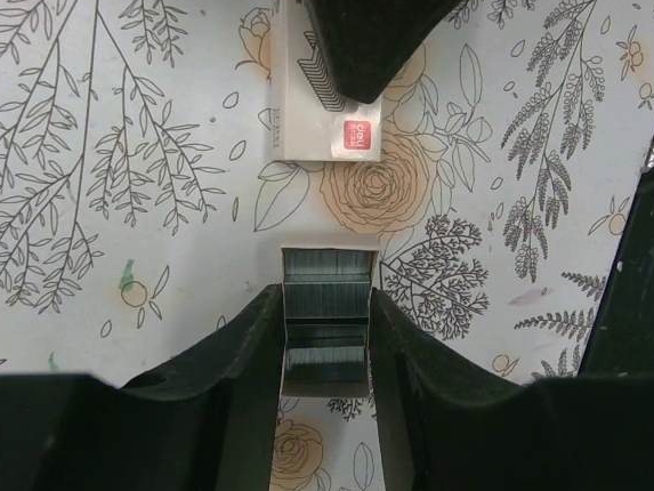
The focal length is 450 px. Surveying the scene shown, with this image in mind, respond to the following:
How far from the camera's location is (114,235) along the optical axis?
5.54 inches

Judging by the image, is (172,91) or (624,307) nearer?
(172,91)

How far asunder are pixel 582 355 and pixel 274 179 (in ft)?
0.485

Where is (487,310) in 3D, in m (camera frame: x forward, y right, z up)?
(0.173, 0.063, -0.025)

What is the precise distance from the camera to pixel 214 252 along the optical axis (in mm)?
148

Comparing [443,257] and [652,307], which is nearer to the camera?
[443,257]

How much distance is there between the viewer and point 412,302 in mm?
166

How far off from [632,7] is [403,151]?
104mm

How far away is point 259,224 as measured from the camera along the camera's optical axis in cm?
14.9

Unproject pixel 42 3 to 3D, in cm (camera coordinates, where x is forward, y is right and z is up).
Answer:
(12.6, -8.0, 6.8)

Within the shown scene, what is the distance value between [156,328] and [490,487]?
137 mm

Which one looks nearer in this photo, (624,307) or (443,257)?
(443,257)

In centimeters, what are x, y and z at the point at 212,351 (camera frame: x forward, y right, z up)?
(8.8, -2.2, -2.1)

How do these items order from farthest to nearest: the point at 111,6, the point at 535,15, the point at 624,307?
the point at 624,307
the point at 535,15
the point at 111,6

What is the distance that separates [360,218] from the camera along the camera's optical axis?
0.156 m

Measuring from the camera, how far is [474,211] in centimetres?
16.4

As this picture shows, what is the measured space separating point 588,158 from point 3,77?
19.8 centimetres

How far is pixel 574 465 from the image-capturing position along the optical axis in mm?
30

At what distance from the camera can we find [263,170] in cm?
14.6

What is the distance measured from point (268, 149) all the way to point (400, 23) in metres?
0.061

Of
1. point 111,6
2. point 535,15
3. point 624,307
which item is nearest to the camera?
point 111,6

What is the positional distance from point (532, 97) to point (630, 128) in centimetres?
4.6

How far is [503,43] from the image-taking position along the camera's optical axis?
155 millimetres
